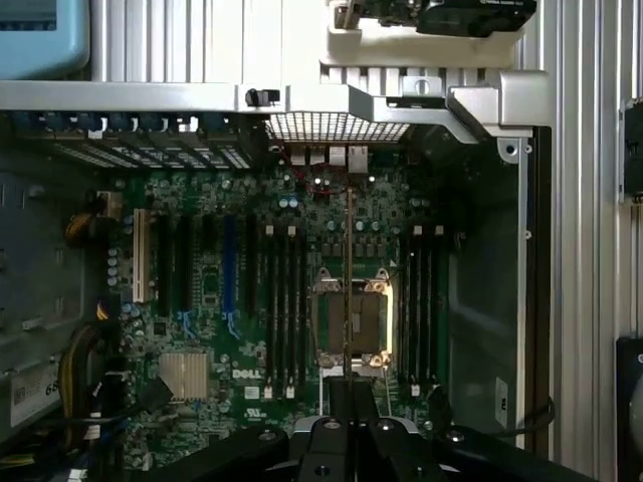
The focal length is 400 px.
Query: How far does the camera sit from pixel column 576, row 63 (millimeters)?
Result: Maybe 404 millimetres.
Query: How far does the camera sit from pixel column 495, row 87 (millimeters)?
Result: Maybe 233 millimetres.
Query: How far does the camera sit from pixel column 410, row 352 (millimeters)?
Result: Maybe 380 millimetres.
